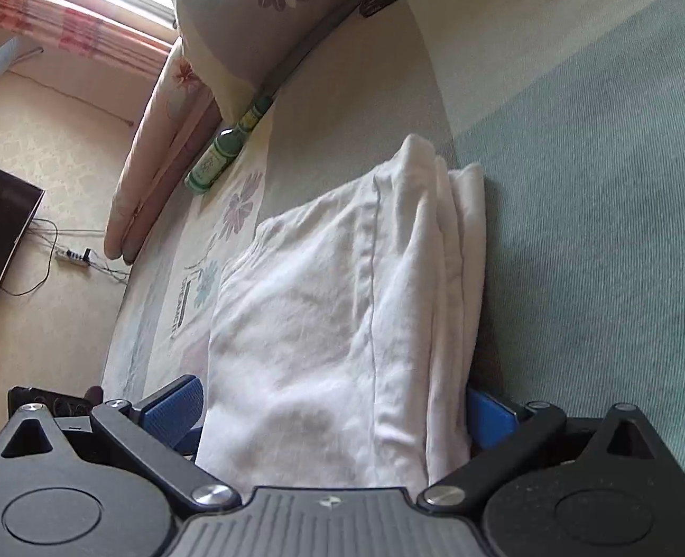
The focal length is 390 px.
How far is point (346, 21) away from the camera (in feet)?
1.457

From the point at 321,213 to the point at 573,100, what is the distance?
0.540 feet

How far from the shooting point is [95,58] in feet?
6.926

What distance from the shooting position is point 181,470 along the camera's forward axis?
2.48 inches

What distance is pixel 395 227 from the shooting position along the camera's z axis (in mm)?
172

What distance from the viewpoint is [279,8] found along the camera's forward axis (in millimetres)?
437

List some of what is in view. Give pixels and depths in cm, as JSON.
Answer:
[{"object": "green bottle", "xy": [222, 154], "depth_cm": 61.8}, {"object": "stacked folds", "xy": [354, 297], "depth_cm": 19.1}]

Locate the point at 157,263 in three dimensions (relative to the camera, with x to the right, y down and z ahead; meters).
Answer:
(-0.447, -0.038, 0.882)

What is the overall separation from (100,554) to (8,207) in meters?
2.408

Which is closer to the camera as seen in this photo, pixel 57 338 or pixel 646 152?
pixel 646 152

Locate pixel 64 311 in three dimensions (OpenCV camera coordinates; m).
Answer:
(-1.484, 0.168, 1.718)

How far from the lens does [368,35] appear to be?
1.189 feet

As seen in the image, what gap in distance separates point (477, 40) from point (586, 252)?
0.173 metres

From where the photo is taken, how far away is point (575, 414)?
0.106 metres

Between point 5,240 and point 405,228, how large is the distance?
7.383ft

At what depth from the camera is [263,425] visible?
20.2 centimetres

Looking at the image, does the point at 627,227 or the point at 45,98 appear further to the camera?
the point at 45,98

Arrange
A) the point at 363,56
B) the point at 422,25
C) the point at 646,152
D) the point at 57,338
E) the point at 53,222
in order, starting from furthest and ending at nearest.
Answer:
the point at 53,222 > the point at 57,338 > the point at 363,56 > the point at 422,25 > the point at 646,152
